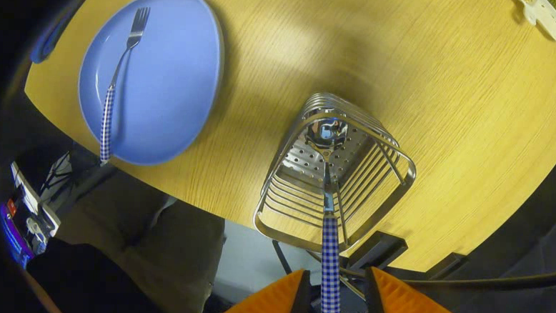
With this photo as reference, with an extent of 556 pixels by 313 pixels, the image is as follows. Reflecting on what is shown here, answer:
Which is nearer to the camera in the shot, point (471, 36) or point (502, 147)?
point (471, 36)

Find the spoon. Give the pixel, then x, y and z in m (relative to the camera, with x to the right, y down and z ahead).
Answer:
(329, 258), at (0.033, 0.080, 0.144)

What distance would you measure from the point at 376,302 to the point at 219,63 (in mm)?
215

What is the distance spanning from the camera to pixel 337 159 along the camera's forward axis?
0.22 m

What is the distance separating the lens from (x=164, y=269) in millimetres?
351

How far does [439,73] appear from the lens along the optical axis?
0.17 m

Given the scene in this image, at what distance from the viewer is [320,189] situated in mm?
243

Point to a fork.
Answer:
(119, 65)

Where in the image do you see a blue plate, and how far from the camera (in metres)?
(170, 87), 0.215 metres

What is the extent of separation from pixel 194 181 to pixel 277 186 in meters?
0.11

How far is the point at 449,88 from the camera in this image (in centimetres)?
17.4

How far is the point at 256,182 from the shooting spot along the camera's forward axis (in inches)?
10.51

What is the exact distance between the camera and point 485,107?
0.559 feet

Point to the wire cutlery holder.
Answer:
(291, 201)

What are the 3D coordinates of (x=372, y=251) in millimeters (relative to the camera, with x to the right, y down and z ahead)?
(126, 152, 280)

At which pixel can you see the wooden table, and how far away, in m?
[392,38], 0.165 m

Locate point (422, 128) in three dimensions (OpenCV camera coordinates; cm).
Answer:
(14.1, -3.7, 20.0)

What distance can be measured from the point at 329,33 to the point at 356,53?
3.2 cm

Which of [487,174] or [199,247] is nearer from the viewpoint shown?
[487,174]

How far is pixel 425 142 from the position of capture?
0.21 metres

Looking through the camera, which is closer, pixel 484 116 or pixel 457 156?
pixel 484 116

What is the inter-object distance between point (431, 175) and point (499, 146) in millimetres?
103
